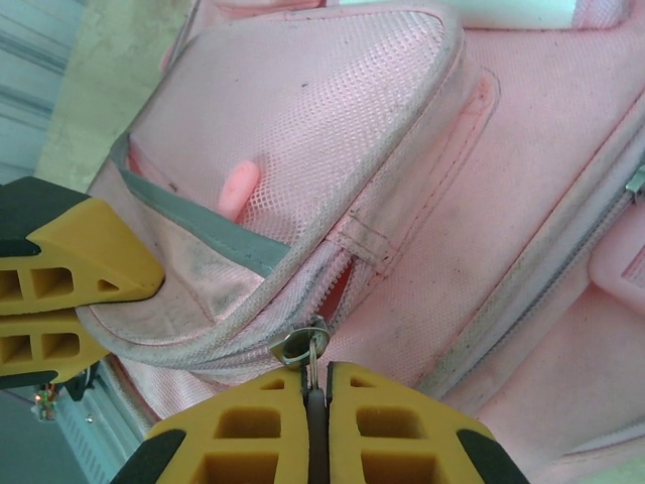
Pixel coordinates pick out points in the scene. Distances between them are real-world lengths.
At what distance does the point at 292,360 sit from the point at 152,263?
2.87 inches

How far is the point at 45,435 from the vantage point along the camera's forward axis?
0.46 meters

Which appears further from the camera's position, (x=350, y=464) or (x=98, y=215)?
(x=98, y=215)

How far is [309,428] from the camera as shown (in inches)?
2.66

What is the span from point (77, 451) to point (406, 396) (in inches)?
18.73

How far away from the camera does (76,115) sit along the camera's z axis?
54.5cm

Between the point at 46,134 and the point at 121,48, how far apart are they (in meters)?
0.22

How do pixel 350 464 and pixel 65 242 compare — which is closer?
pixel 350 464

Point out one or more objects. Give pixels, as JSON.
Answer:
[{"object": "bag", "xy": [333, 121]}, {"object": "zip", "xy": [338, 292]}]

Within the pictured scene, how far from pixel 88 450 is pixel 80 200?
0.38 meters

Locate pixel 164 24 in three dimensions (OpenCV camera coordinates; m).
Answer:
(-0.171, -0.237, 0.434)

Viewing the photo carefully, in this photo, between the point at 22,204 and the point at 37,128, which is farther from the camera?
the point at 37,128

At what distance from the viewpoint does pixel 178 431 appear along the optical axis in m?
0.06

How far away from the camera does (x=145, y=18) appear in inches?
18.17

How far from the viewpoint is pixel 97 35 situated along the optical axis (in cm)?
53.9

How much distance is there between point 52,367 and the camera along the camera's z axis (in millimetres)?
130

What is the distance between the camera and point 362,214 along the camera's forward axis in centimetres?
9.6

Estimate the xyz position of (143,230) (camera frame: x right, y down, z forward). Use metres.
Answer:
(-0.067, -0.003, 0.150)
